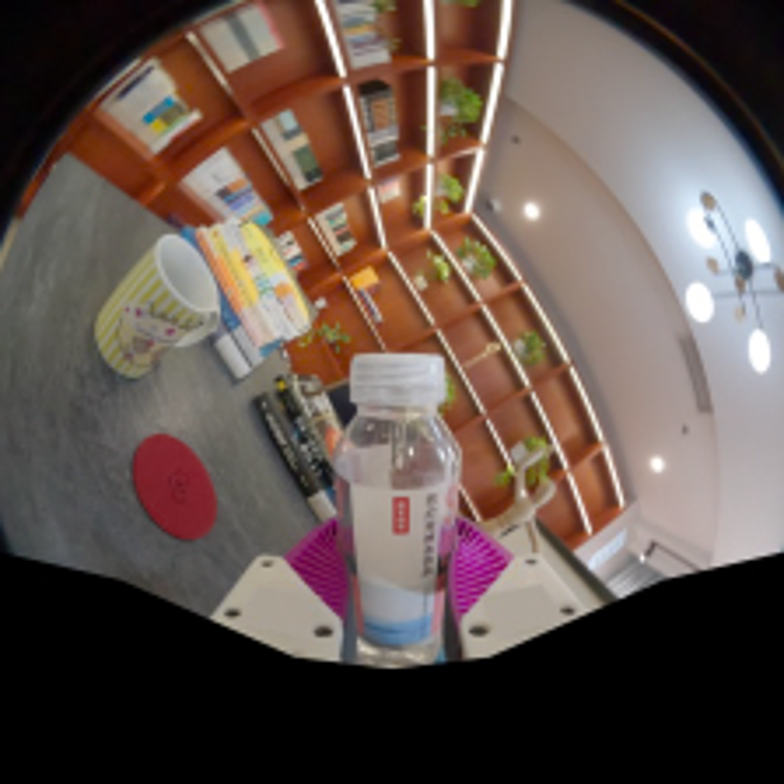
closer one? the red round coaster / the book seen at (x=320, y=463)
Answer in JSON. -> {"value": "red round coaster"}
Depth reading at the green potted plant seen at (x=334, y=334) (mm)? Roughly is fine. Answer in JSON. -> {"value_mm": 2487}
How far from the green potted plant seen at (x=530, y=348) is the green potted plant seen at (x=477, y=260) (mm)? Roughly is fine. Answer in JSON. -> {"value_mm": 835}
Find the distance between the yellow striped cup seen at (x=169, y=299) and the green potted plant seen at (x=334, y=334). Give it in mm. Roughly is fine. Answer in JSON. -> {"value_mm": 2399}
